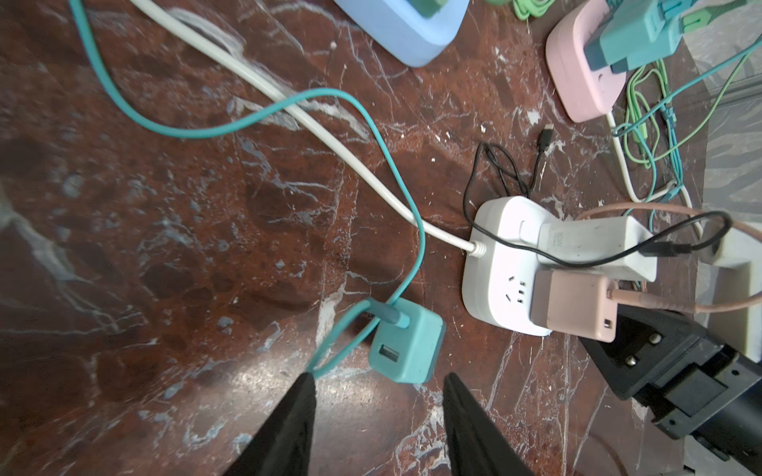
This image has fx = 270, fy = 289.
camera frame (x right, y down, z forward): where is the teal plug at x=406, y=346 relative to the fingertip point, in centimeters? [1.6, 0.6, 5.5]
